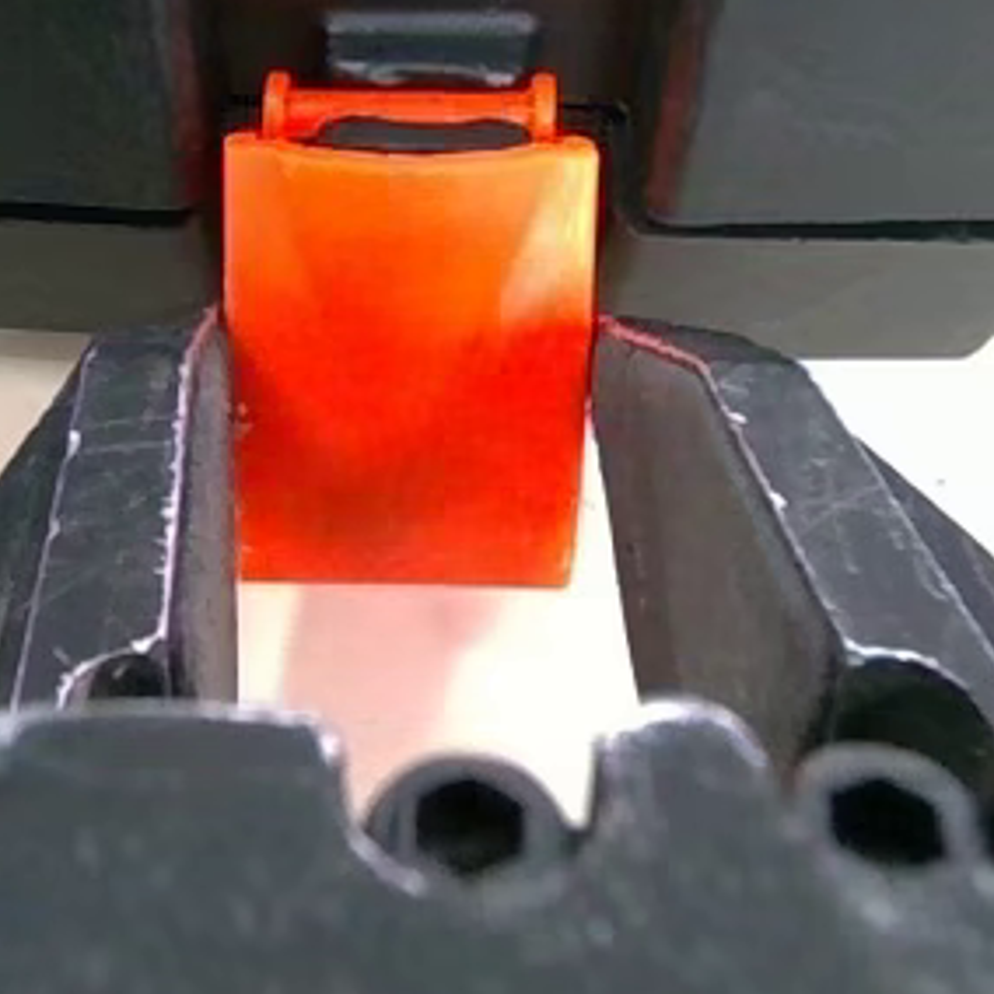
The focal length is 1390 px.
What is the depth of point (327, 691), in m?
0.11
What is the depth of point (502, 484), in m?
0.11
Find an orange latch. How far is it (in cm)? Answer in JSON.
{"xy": [407, 229], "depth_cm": 10.2}
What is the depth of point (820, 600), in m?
0.07
